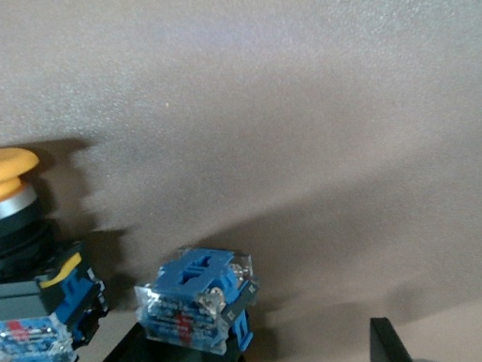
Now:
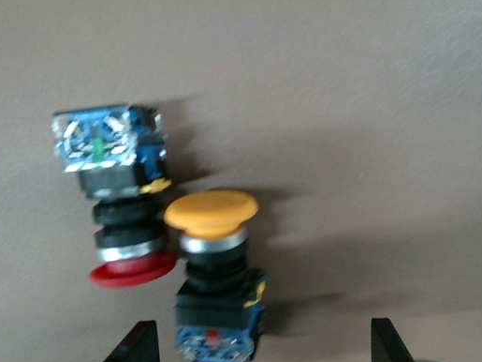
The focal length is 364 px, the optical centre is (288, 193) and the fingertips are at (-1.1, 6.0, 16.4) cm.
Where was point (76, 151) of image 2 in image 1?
out of view
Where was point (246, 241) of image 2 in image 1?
[34, 206]
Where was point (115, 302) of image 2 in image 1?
out of view
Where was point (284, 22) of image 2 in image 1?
out of view
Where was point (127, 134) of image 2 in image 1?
out of view
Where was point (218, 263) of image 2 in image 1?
out of view
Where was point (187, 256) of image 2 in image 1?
out of view
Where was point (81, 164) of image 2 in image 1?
out of view
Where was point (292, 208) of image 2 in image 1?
[97, 158]
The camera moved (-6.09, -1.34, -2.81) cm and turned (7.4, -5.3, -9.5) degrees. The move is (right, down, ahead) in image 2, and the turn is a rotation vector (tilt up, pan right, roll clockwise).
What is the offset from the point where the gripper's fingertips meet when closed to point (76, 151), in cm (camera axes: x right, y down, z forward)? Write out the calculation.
In image 1: out of view, so can't triangulate
Depth by eye: about 15.0 cm
Right of the camera: about -8.9 cm
Down from the camera: about -1.8 cm
Offset = (right, down, depth) - fingertips = (-8.9, -1.8, 15.0) - (-1.1, 6.0, 16.4) = (-7.8, -7.8, -1.4) cm
Would the fingertips close on that exact spot? no
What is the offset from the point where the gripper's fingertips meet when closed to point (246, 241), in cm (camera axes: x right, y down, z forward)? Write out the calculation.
In image 1: (34, 206)
Lens distortion: small
Corrected for the turn = (34, 206) rotated by (-7.4, 5.3, 9.5) degrees = (77, 214)
Parallax in x = 77 - 246 = -169 px
Pixels from centre = 77 - 288 = -211 px
Depth = (focal length * move right - pixels from centre * move ahead) / parallax = (364 * (-6.09) - (-211) * (-2.81)) / (-169) = (-2216.76 - 592.91) / (-169) = -2809.67 / (-169) = 16.6 cm
Right of the camera = (x - centre x) * depth / focal length = (246 - 288) * 16.6 / 364 = -1.9 cm
Down from the camera = (y - centre y) * depth / focal length = (241 - 193) * 16.6 / 364 = 2.2 cm
Offset = (right, down, depth) - fingertips = (-1.9, 2.2, 16.6) - (-1.1, 6.0, 16.4) = (-0.8, -3.8, 0.2) cm
Would the fingertips close on that exact spot? no
